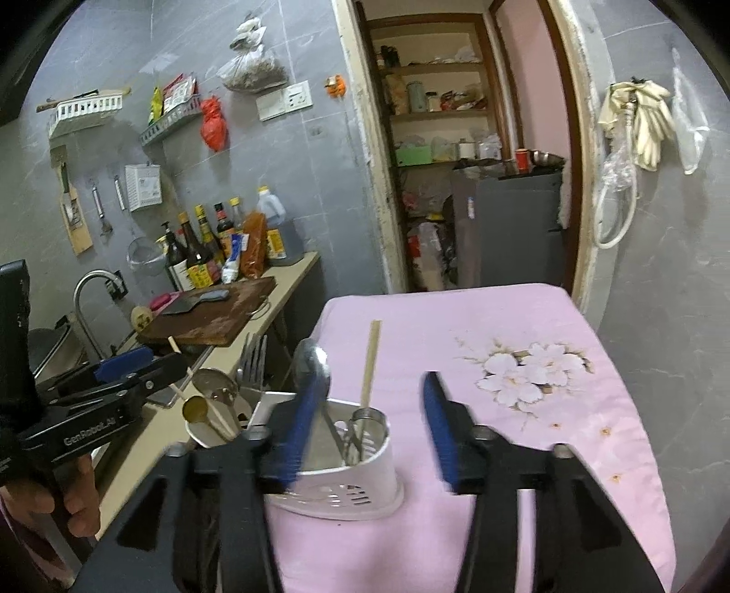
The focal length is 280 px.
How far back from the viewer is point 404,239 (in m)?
0.929

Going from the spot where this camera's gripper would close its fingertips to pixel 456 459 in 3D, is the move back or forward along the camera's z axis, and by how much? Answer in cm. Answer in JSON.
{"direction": "back", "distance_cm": 5.9}

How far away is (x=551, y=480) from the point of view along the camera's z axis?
5.5 centimetres

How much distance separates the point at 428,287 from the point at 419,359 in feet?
4.931

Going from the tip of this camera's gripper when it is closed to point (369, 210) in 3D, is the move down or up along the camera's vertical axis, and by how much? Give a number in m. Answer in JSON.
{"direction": "up", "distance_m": 0.328}

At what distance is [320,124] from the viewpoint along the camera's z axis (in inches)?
26.54

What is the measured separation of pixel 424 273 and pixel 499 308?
4.552 feet

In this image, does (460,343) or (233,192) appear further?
(233,192)

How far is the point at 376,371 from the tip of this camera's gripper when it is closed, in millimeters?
281

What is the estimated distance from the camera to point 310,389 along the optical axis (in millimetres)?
111

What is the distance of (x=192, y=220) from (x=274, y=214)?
39.0 cm

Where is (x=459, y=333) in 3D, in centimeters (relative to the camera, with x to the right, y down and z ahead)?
(15.2, 4.1, 44.2)

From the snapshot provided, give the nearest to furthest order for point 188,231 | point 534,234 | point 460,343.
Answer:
point 460,343, point 188,231, point 534,234

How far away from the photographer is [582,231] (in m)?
0.737

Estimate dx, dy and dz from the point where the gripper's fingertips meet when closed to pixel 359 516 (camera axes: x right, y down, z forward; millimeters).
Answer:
(-8, 165, 88)

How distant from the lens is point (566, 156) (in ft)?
3.051

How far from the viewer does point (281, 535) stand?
20.9 centimetres

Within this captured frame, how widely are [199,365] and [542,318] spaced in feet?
2.101

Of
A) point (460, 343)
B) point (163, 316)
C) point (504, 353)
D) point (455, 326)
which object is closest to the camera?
point (504, 353)

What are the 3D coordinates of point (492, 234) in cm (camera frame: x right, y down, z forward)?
(55.5, -32.4, 112.4)

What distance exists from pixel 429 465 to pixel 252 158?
0.910 meters

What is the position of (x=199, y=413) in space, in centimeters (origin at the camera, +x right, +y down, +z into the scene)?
(-15.7, 9.9, 21.5)

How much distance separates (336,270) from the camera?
0.926 meters

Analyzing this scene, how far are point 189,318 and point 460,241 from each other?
1.389m

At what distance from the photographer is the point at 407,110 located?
5.292 ft

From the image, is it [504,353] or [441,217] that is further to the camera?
[441,217]

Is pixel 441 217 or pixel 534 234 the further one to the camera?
pixel 441 217
